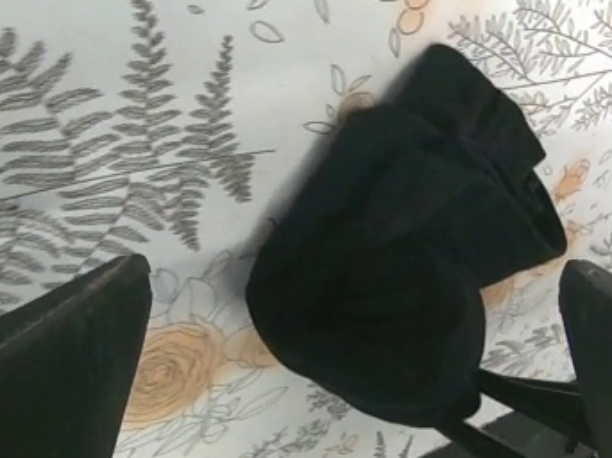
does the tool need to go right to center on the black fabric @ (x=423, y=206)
yes
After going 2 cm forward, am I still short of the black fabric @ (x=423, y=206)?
yes
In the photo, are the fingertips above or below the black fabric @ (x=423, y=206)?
below
